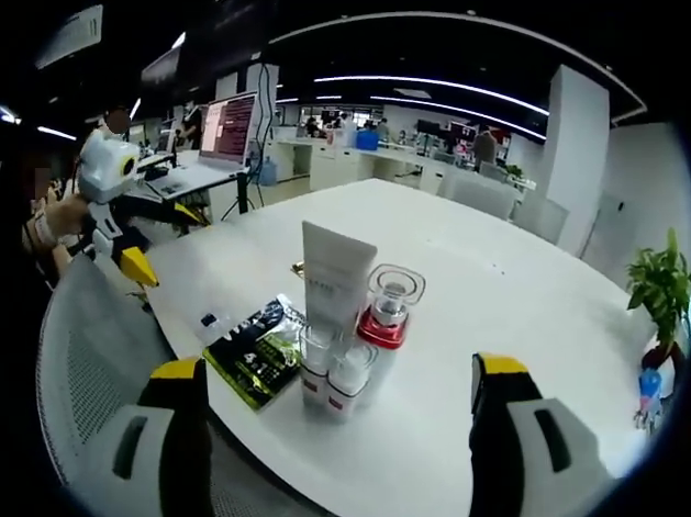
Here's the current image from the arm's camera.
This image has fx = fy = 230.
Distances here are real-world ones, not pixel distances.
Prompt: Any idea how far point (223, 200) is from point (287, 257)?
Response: roughly 76in

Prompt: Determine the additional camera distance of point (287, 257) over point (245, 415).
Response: It's 11in deeper.

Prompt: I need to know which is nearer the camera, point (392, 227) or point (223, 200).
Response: Should be point (392, 227).

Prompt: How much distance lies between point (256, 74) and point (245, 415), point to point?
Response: approx 199in

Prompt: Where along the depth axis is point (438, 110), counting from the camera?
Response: Estimated at 170in.

